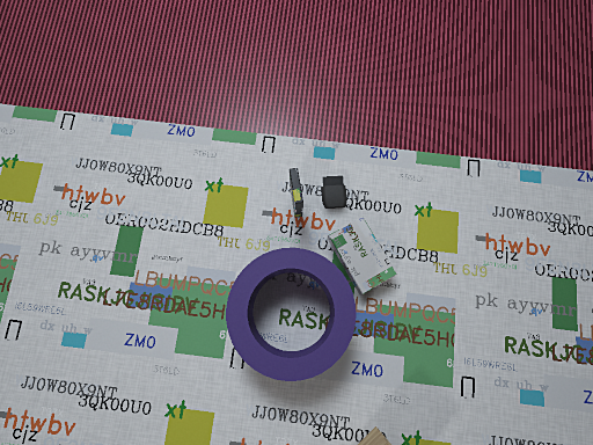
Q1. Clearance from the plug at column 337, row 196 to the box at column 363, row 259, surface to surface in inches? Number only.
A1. 0.7

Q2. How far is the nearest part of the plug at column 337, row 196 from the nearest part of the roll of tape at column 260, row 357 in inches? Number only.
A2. 2.1

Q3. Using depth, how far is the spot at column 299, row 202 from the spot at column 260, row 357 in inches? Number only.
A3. 5.4

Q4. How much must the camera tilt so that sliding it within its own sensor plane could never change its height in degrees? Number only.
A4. 12

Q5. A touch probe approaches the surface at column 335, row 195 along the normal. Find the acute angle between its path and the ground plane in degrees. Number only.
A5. 90

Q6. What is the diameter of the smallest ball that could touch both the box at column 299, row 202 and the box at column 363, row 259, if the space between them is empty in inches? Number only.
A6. 1.3

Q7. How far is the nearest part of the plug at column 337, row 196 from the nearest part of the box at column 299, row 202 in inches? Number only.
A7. 0.9

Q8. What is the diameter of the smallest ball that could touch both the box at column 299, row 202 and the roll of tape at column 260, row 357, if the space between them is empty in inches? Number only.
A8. 1.5

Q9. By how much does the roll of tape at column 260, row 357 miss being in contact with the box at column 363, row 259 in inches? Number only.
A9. 0.4

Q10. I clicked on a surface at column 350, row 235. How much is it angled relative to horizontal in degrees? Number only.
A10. 0

